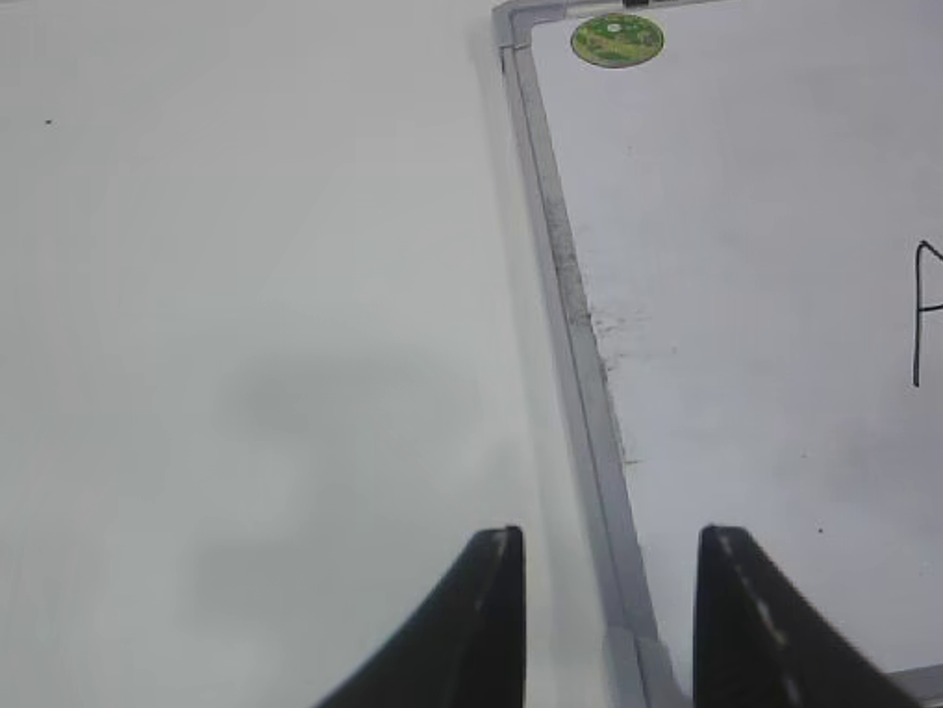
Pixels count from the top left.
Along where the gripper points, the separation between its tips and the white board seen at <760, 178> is 14.4 in.
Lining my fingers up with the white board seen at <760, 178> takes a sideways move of 3.1 in to the right.
